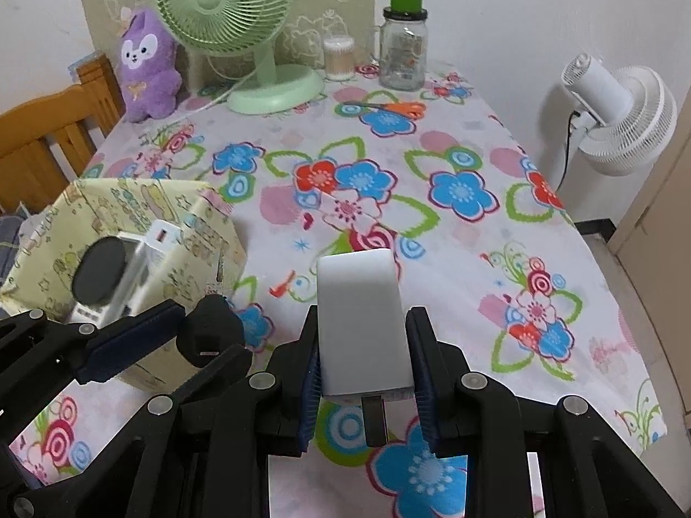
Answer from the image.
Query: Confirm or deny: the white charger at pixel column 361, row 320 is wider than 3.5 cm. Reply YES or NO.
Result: NO
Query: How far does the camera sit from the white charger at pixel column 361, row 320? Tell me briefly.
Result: From the lens, the white charger at pixel column 361, row 320 is about 9.3 cm away.
